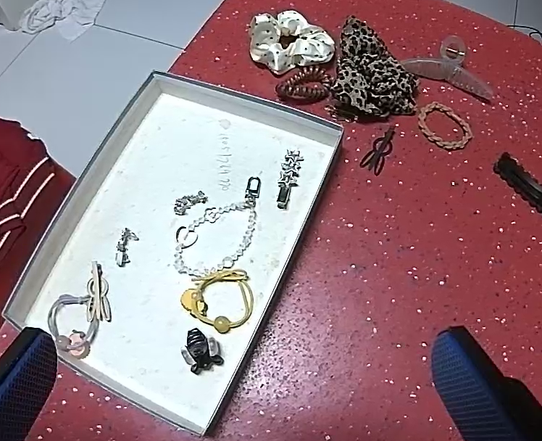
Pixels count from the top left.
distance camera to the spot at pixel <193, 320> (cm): 36.6
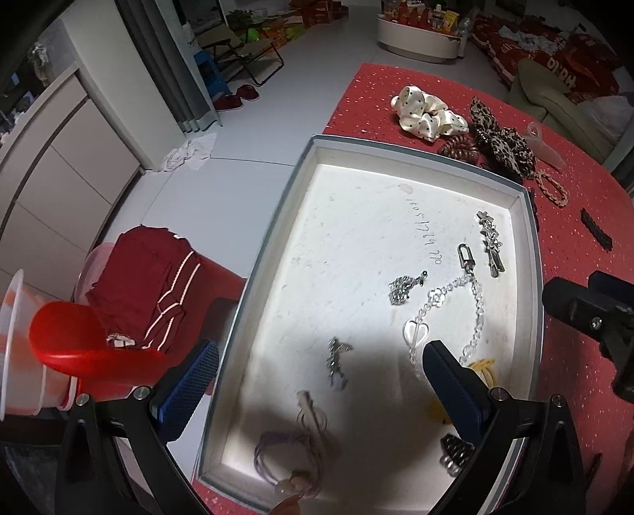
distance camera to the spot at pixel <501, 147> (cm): 17.8
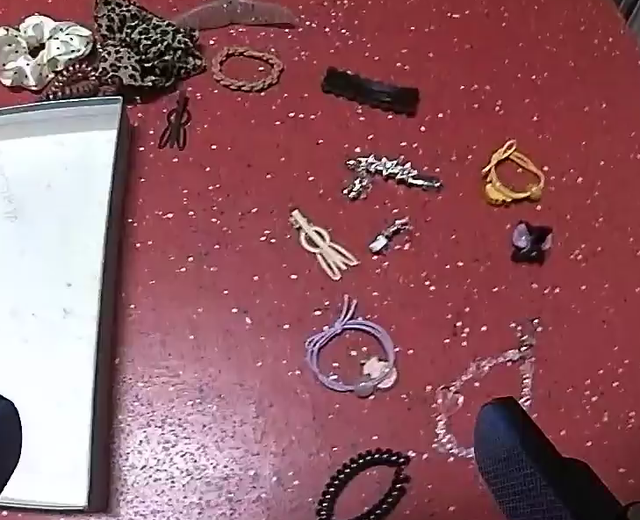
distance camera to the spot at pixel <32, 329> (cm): 32.0
